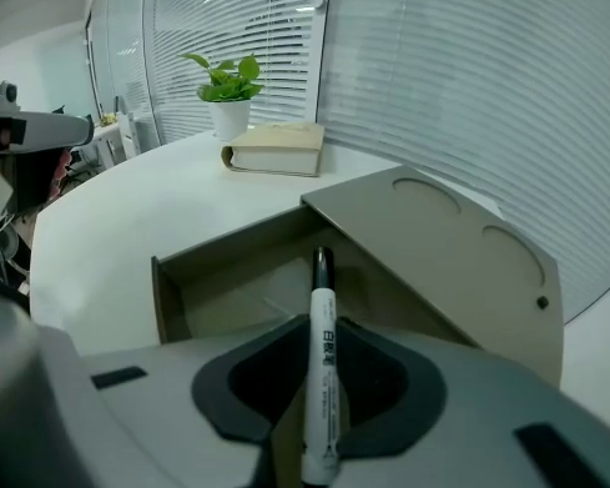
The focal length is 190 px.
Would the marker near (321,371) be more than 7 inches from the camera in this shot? No
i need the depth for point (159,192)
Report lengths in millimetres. Estimated at 253 millimetres.
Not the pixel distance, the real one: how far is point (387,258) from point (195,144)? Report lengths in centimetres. 51.4 centimetres or so.
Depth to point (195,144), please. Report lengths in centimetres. Roughly 41.0 centimetres.
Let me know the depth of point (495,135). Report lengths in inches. Depth: 8.6 inches.
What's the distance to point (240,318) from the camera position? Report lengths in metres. 0.135 metres from the camera.
